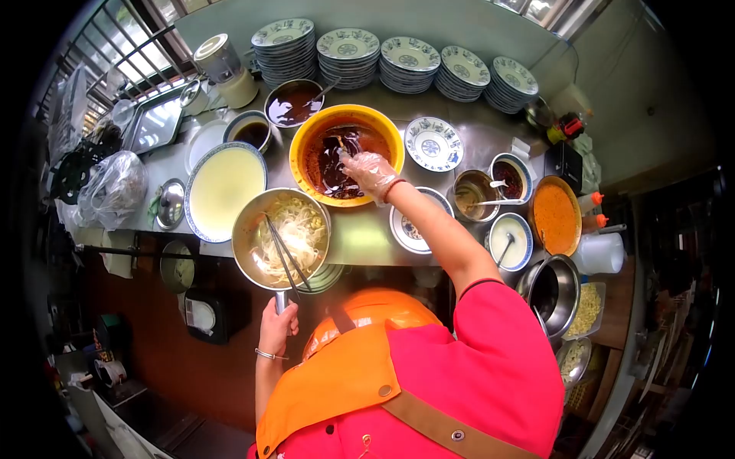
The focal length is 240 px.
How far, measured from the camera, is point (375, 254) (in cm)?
101.8

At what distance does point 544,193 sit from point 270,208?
0.86 metres

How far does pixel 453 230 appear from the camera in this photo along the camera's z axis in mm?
400

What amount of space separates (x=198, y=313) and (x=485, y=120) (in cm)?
161.1

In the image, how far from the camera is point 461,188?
0.73 meters

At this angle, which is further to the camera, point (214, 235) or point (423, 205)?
point (214, 235)

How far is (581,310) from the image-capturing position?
0.61 metres

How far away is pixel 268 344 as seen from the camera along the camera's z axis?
366mm

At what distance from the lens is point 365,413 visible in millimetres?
177

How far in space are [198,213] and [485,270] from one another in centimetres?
72.7

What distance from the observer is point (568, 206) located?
25.96 inches

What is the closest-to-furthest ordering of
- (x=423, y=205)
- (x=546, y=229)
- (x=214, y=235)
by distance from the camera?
(x=423, y=205) < (x=214, y=235) < (x=546, y=229)

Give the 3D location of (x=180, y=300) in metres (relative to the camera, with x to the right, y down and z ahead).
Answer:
(-1.284, 0.462, 1.156)

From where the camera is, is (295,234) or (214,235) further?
(214,235)

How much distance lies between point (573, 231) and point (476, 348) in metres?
0.83

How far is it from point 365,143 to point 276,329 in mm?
574

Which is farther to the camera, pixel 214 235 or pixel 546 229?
pixel 546 229

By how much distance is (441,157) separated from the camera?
71.6 cm

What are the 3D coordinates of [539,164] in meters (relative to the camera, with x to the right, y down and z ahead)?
(0.707, -0.281, 0.767)

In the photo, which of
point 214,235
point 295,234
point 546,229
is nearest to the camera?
point 295,234

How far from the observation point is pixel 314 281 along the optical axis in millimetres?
1098

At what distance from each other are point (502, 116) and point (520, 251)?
1.914 feet

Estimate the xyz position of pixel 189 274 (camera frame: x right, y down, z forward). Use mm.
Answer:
(-1209, 284, 1211)
